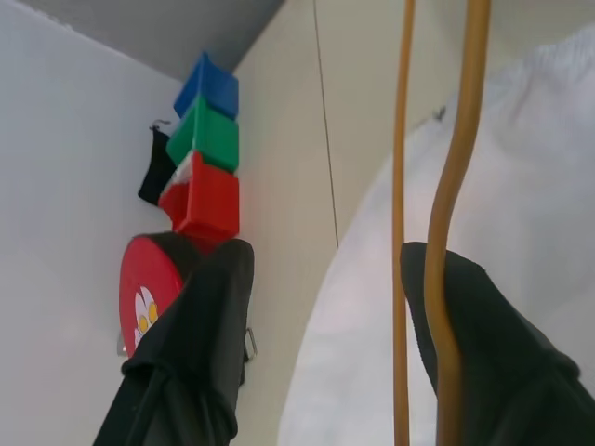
Find which of the surface at column 331, row 255 and the surface at column 204, row 312 lies farther from the camera.
The surface at column 331, row 255

Find which of the surface at column 334, row 429 and the surface at column 152, row 120 lies farther from the camera.
The surface at column 152, row 120

Find which of the surface at column 193, row 216 and the surface at column 317, row 317 lies farther from the camera.
The surface at column 193, row 216

